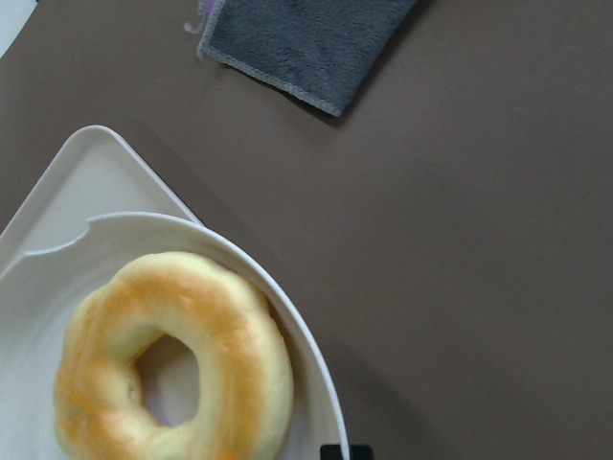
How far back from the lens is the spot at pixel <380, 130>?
26.5 centimetres
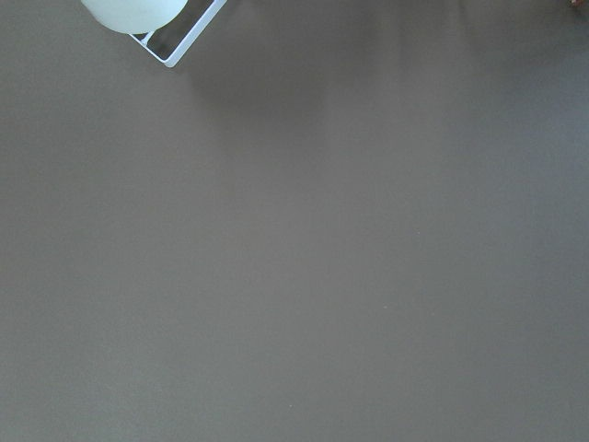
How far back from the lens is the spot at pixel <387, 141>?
34.3 centimetres
